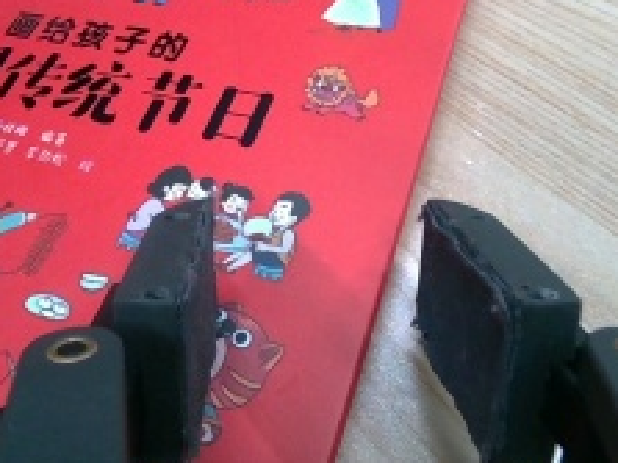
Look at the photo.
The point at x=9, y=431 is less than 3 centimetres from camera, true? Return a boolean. False
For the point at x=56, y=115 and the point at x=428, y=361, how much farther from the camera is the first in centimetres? 2.7 centimetres
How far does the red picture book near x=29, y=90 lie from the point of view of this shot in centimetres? 14.4 centimetres
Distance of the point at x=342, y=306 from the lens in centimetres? 11.2 centimetres
